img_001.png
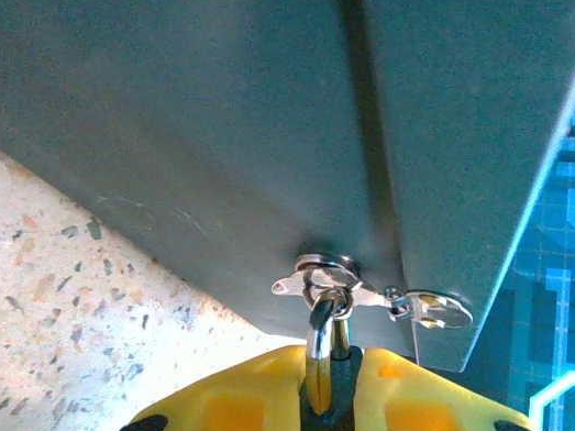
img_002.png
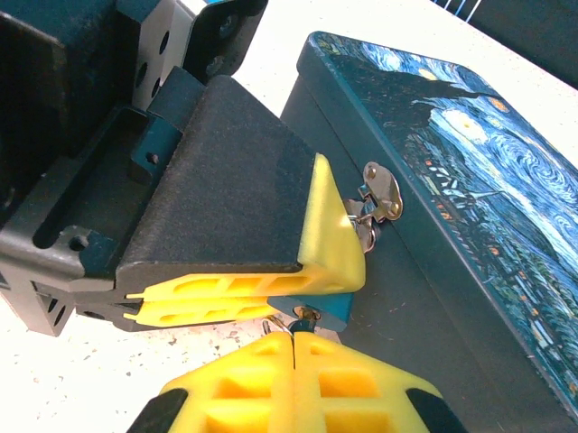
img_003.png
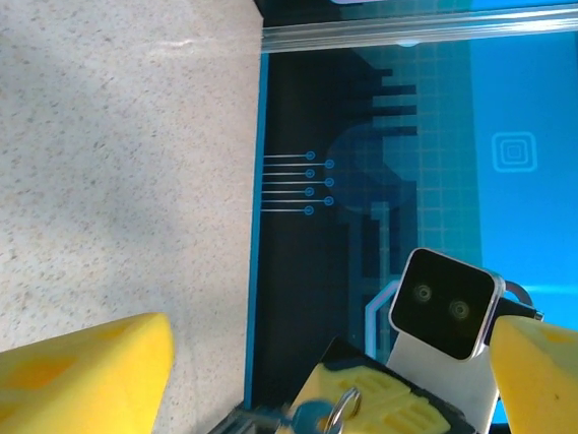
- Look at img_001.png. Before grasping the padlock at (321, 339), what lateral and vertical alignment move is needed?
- left by 0.1 cm, up by 1.7 cm
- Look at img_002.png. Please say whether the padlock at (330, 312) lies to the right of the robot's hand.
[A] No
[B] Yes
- B
